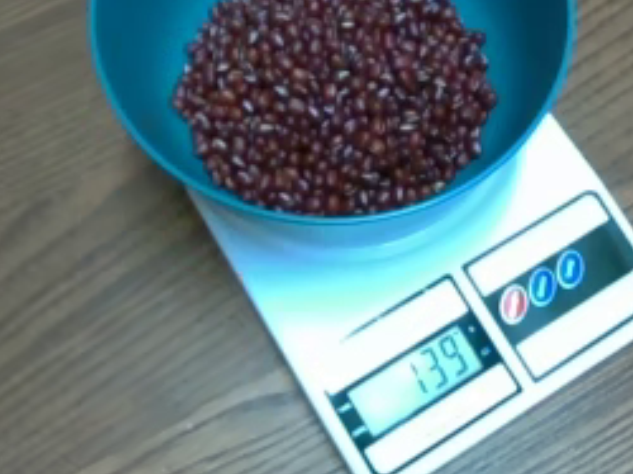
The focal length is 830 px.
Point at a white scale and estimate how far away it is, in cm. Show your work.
Position in the image: (441, 318)
Opposite edges: (283, 354), (591, 169)
Span in pixels = √((591 − 283)² + (354 − 169)²) = 359 px
Real span ≈ 15.2 cm
Distance from the camera = focal length × real span ÷ span in pixels = 830 × 15.2 ÷ 359 = 35.1 cm
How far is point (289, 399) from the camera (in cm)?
34.0
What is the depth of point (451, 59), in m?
0.338
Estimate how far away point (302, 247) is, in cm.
33.5
